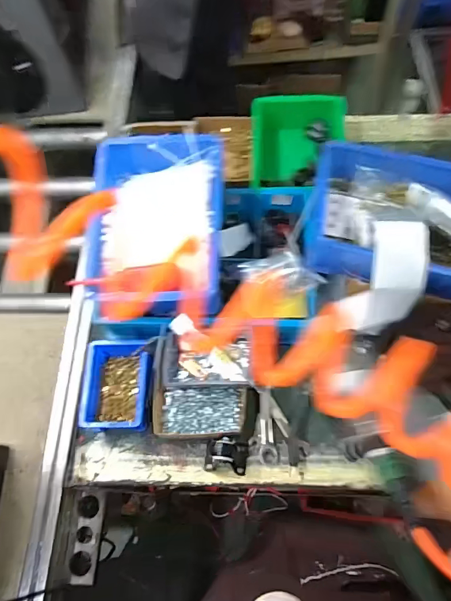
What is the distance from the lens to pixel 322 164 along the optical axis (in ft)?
2.447

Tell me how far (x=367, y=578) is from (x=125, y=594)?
0.949 metres

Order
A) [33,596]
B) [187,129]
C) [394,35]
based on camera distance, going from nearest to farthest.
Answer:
[33,596]
[187,129]
[394,35]

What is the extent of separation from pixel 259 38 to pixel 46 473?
5.931ft

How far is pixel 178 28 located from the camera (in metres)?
1.073

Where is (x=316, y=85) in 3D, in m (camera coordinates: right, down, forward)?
(0.388, -0.880, 1.886)

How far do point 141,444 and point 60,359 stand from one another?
23.7 cm

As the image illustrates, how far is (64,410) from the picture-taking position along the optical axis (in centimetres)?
72.2

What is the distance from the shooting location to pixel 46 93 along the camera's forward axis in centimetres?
100.3

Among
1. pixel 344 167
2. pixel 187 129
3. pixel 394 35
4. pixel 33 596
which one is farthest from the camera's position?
pixel 394 35

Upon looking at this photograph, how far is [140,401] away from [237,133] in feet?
2.088

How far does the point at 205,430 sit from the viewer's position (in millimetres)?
644

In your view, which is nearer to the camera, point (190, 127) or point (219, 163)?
point (219, 163)

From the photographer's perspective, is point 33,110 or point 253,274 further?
point 33,110

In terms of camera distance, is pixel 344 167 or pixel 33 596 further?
pixel 344 167

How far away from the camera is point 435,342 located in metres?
0.664

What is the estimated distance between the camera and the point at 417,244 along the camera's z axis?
2.060ft

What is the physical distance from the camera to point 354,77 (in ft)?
5.960

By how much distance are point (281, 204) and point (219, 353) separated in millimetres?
306

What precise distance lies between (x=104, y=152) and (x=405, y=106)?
1783 mm

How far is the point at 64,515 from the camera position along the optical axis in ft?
2.186

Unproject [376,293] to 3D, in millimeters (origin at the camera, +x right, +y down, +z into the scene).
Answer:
(236, -5, 642)

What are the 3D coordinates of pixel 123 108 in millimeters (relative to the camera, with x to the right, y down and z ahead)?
(-247, -453, 1094)
